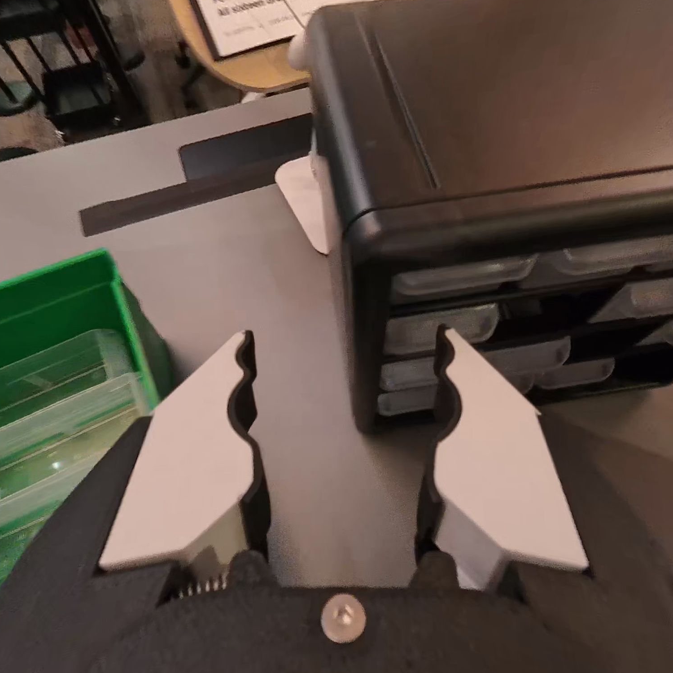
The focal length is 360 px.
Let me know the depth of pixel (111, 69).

1.631 m

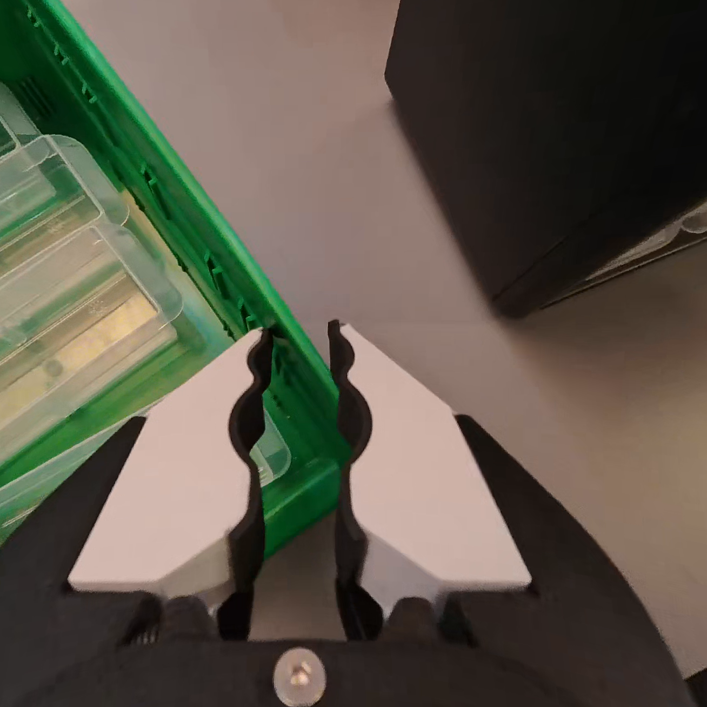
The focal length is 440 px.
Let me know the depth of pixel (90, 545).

0.062 m

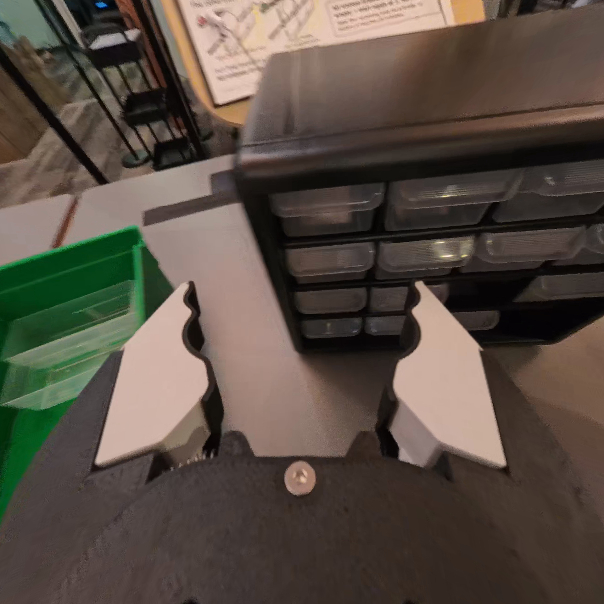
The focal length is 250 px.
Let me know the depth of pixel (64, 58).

4.311 m

